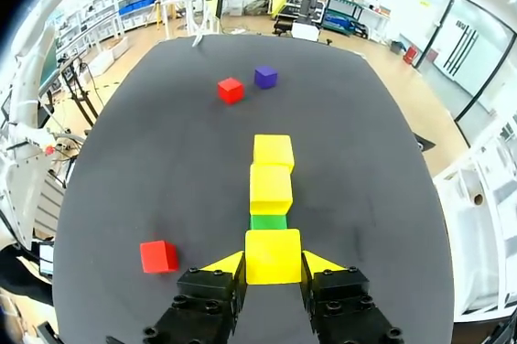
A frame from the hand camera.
Along the camera's depth axis, is the purple cube at <265, 75> farther or closer than the yellow cube at <271, 250>?
Answer:
farther
Would the robot find the yellow cube at <271, 250> too wide for its fingers, which open to 2 centimetres? Yes or no?
Answer:
Yes
On screen, must the purple cube at <265, 75> move down or up to reach the red cube at <159, 253>?
Answer:
down
